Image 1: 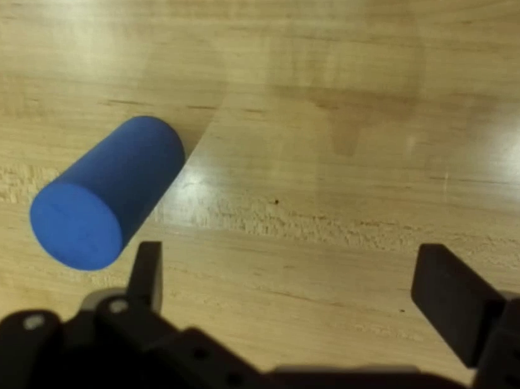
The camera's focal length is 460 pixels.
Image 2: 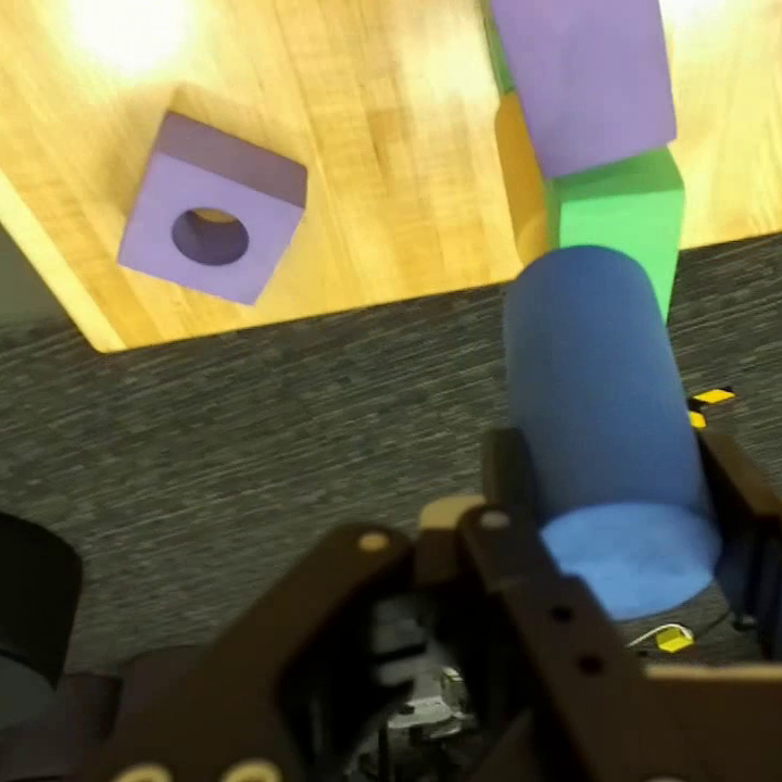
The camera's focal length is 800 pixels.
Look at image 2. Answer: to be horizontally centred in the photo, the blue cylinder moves left.
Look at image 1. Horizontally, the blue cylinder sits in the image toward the left.
